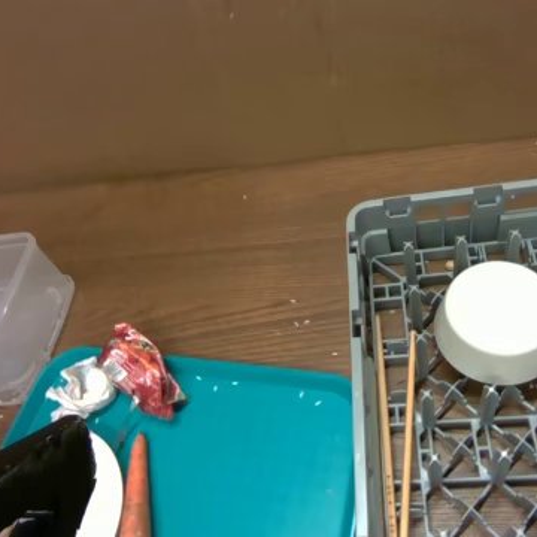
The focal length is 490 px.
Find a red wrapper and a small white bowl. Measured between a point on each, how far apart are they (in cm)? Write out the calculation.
Red wrapper: pixel (132, 358), depth ≈ 55.8 cm
Small white bowl: pixel (498, 318), depth ≈ 42.6 cm
Offset in the image plane ≈ 38.0 cm
Depth offset = 55.8 − 42.6 = 13.2 cm
Straight-line distance = √(offset in the image plane² + depth offset²) = √(38.0² + 13.2²) = 40.2 cm
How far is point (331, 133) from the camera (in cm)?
70.3
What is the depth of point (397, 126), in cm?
68.2
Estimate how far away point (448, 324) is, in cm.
44.2
